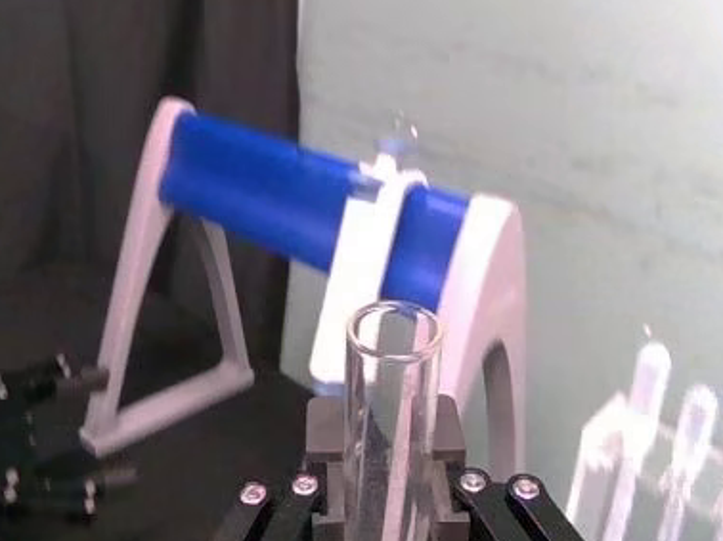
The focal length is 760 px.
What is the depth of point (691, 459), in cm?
34.0
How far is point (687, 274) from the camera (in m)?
0.735
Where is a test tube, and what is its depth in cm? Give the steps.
Pixel: (393, 333)
Opposite edges: (347, 437), (431, 438)
Size in the image = √((431 − 347)² + (438 − 437)²) = 84 px
True size ≈ 1.5 cm
Depth = focal length × true size ÷ size in the image = 760 × 1.5 ÷ 84 = 13.6 cm
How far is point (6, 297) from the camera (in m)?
0.837
